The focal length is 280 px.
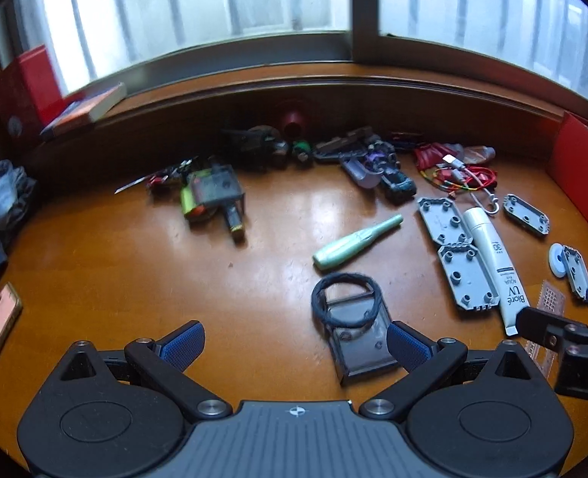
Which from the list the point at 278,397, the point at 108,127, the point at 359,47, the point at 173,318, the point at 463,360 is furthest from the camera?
the point at 359,47

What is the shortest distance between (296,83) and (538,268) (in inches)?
13.78

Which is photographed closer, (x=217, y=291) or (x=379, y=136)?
(x=217, y=291)

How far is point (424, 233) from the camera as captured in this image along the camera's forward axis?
0.257 m

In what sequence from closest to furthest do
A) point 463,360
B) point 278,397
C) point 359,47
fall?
point 463,360, point 278,397, point 359,47

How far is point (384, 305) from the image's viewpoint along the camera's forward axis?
20.3cm

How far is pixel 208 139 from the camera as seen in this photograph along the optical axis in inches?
14.35

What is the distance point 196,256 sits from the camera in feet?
0.841

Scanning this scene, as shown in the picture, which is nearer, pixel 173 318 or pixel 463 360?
pixel 463 360

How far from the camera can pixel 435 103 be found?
0.323 metres

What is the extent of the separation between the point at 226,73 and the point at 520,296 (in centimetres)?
46.6

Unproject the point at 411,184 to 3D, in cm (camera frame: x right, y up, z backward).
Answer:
(12.6, 6.0, -28.6)

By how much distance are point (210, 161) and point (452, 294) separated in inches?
12.17

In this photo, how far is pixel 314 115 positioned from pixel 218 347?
0.291m

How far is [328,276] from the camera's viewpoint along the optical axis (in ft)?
0.732

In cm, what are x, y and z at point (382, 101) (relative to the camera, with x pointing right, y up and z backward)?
(11.4, 18.0, -32.8)

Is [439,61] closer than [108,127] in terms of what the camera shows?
No

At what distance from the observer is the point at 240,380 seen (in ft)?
0.580

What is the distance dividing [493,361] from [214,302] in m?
0.200

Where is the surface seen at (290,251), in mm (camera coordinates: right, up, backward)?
(-3, -11, -252)

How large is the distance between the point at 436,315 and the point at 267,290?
0.137 meters

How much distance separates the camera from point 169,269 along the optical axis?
24.9 cm

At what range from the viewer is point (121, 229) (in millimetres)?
295
